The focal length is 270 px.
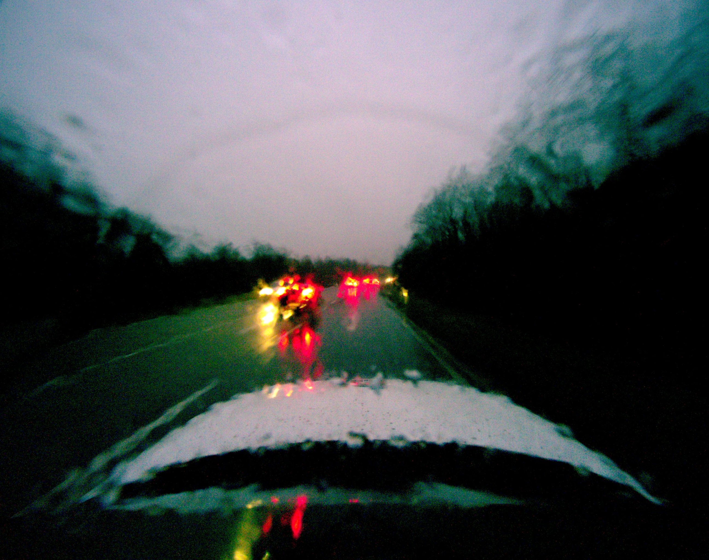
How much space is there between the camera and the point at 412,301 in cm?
1689

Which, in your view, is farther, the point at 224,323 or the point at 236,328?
the point at 224,323

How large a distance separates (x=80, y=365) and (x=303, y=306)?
7177 millimetres

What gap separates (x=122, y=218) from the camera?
30.5 metres

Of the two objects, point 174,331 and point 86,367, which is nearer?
point 86,367

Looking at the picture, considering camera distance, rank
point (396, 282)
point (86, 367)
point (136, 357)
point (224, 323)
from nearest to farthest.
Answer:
point (86, 367) < point (136, 357) < point (224, 323) < point (396, 282)

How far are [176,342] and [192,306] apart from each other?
11.8 m

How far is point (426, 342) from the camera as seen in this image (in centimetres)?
652

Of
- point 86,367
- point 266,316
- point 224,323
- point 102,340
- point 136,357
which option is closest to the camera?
point 86,367

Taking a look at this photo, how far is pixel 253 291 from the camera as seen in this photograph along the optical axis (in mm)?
35272

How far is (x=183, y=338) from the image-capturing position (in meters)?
7.52

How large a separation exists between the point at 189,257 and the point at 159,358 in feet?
94.3

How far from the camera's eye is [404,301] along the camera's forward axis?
16.3 meters

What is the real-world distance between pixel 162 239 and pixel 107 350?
33596 mm

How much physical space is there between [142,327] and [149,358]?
5077mm

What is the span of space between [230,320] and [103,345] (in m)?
4.20

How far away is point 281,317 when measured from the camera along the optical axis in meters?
11.4

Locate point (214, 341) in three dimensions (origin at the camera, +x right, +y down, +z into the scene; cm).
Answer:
(-370, 160, 679)

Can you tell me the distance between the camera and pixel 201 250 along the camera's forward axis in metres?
30.4

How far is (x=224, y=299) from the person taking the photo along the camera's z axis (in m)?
23.3

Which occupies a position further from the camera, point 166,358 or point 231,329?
point 231,329

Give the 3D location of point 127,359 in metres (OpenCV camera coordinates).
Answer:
(-4.77, 1.65, 5.44)

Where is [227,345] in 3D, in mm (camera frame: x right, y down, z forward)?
(-3081, 1556, 6201)
